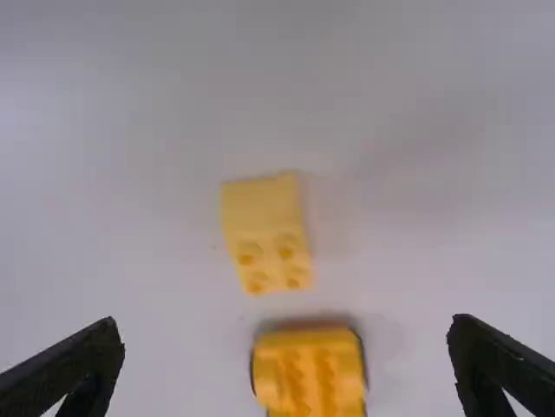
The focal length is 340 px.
If you stretched a string from the spot at pixel [509, 168] straight to the yellow brick at pixel [264, 230], how long would it be? [mm]
=> ~107 mm
Straight-line distance, the spot at pixel [105, 304] to the spot at pixel [388, 122]? [mm]
=> ~174 mm
which is nearer, the spot at pixel [192, 23] or the spot at pixel [490, 358]
=> The spot at pixel [490, 358]
